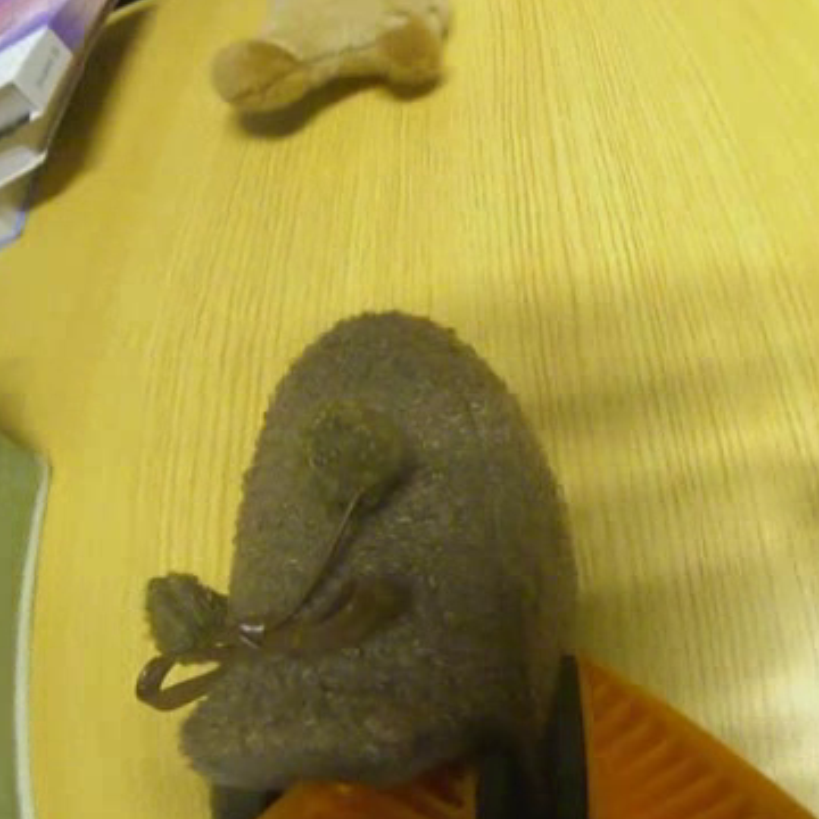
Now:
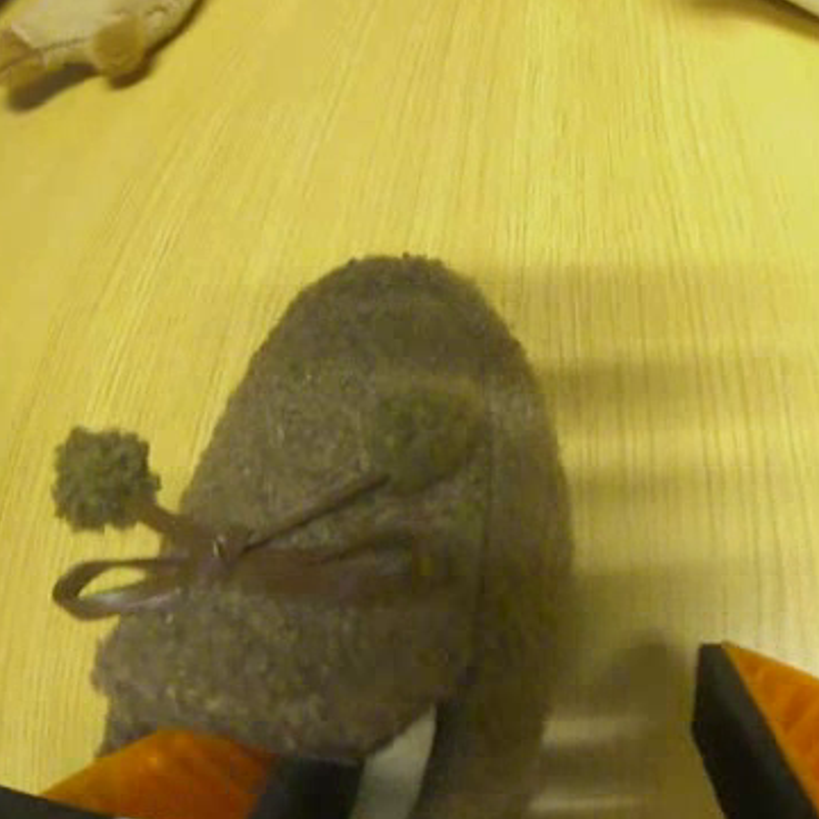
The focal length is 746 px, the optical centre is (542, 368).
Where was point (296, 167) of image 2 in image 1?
[721, 157]
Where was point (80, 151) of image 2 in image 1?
[414, 165]
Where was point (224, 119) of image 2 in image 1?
[590, 117]
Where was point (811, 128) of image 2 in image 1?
out of view
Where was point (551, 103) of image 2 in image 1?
out of view
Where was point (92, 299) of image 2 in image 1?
[566, 313]
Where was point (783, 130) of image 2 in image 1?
out of view
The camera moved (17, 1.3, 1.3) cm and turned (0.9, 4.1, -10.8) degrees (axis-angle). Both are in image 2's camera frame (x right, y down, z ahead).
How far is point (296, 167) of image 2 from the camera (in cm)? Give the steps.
Same point in image 1: (721, 157)
Lens distortion: too large to triangulate
Estimated depth ≈ 28.4 cm
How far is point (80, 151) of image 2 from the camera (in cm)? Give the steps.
Same point in image 1: (414, 165)
Lens distortion: too large to triangulate
Estimated depth ≈ 30.7 cm
